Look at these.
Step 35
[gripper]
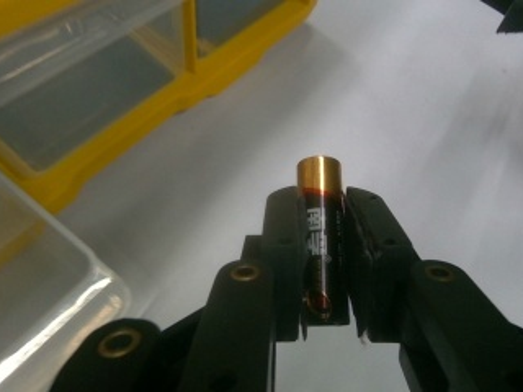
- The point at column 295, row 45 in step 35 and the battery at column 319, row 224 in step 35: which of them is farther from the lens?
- The point at column 295, row 45 in step 35.
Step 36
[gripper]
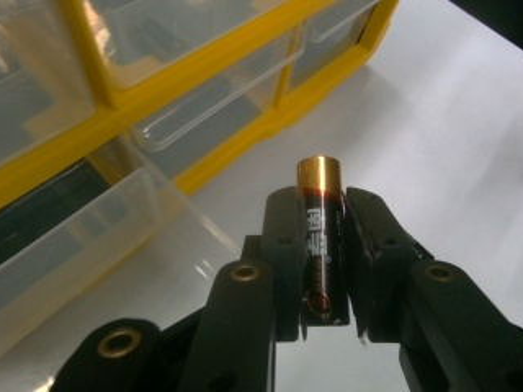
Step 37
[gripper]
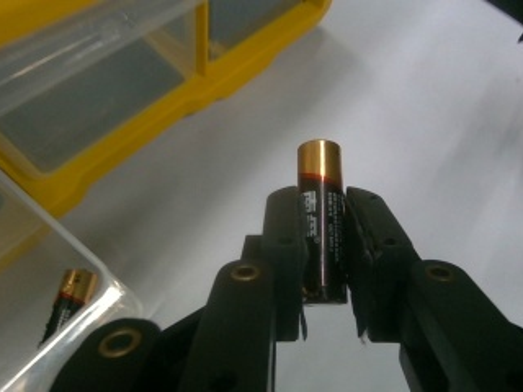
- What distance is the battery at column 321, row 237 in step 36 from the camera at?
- 0.09 m.
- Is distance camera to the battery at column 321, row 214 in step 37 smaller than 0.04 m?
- Nope.
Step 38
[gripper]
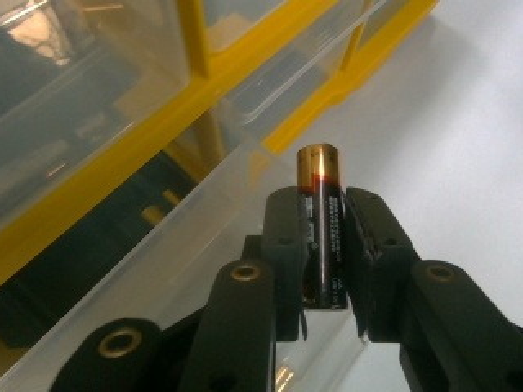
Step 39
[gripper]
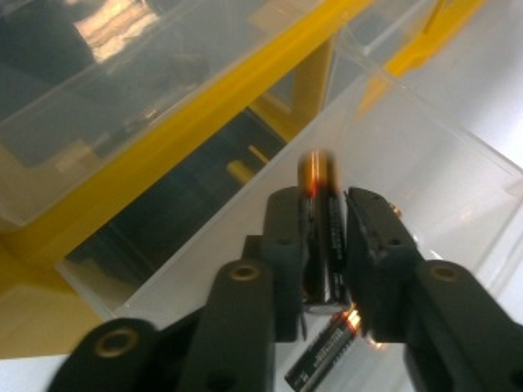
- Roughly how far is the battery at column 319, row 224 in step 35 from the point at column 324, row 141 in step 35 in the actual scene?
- 0.18 m.
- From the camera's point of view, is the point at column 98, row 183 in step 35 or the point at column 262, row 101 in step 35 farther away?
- The point at column 262, row 101 in step 35.
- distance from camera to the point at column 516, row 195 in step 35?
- 0.27 m.
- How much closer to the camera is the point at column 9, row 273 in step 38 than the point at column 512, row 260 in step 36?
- 0.17 m.
